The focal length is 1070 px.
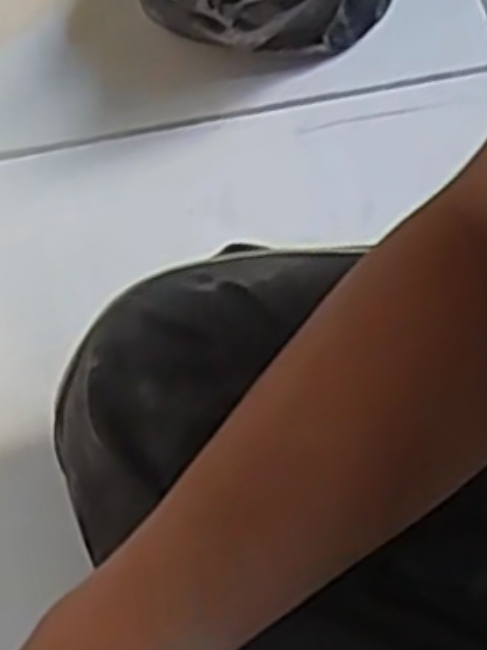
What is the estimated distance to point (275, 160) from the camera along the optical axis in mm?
703

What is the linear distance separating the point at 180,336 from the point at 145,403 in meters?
0.033

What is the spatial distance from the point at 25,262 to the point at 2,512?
0.507 ft

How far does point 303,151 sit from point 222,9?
0.118 metres

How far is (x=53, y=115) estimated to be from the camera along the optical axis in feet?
2.323

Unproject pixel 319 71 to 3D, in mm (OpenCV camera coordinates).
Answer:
(52, -174, 723)

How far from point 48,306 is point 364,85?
0.260 metres

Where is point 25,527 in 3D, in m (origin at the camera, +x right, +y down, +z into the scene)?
(-0.125, 0.115, 0.624)

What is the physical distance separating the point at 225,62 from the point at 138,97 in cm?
6.5

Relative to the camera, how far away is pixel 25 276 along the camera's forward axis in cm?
67.2

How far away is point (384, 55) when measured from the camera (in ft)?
2.392

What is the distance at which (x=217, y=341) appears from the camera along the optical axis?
1.526 ft

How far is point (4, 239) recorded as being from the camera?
677 millimetres

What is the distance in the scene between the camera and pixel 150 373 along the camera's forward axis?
45.6 cm

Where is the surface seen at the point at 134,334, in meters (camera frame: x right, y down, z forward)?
(-0.047, 0.004, 0.464)

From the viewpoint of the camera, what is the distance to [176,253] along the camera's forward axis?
0.691 meters

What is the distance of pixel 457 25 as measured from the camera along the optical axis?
28.96 inches

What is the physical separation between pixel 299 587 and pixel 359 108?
399 mm
